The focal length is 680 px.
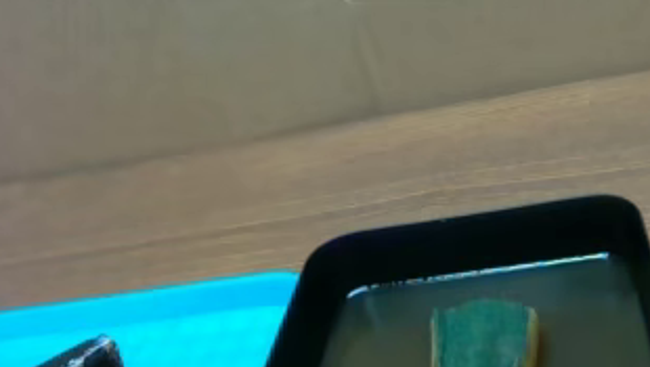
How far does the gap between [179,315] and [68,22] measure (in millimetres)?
353

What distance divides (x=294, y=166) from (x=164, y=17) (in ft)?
0.620

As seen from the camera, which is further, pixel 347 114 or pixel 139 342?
pixel 347 114

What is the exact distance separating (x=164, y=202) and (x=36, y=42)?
21.4 centimetres

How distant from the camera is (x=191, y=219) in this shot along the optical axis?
587mm

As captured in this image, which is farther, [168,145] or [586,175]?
[168,145]

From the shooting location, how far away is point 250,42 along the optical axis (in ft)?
2.129

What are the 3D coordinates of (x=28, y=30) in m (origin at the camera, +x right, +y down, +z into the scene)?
(-0.277, -0.147, 0.694)

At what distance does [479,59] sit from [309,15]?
0.160 meters

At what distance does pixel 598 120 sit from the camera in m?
0.510

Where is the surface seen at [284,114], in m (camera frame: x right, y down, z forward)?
(-0.037, -0.069, 0.682)

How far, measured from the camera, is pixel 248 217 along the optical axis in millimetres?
560

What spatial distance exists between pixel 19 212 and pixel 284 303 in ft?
1.266

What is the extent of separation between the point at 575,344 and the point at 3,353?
1.215 ft

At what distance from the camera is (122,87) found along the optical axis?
70.6cm

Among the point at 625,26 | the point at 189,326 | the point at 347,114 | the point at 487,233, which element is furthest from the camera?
the point at 347,114

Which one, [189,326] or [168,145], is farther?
[168,145]

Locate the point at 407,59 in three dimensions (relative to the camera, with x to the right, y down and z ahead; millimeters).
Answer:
(77, -115, 622)

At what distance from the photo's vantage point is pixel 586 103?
21.29 inches

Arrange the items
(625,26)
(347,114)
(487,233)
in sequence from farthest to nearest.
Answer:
(347,114), (625,26), (487,233)

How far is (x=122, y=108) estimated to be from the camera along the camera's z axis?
718 millimetres

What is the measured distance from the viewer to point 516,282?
379 millimetres

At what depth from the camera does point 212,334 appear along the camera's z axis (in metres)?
0.435
